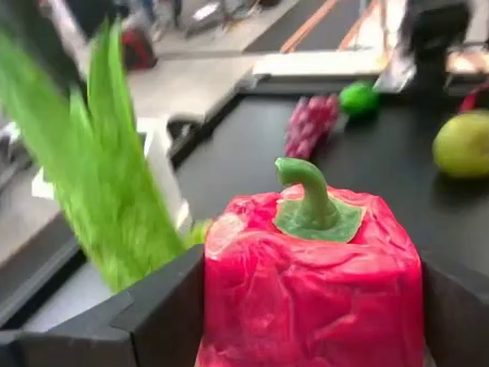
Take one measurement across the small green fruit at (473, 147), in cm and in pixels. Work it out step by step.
Real size: about 7.3 cm
Edge pixels: (473, 111), (473, 176)
Apparent size = 176 - 111 = 65 px
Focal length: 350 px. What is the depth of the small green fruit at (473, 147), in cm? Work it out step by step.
Distance from the camera = focal length * real size / apparent size = 350 * 7.3 / 65 = 39.3 cm
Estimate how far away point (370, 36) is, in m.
2.63
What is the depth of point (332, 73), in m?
0.67
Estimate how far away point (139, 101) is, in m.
2.96
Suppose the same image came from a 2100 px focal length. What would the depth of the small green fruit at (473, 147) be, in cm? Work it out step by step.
Distance from the camera = focal length * real size / apparent size = 2100 * 7.3 / 65 = 235.8 cm
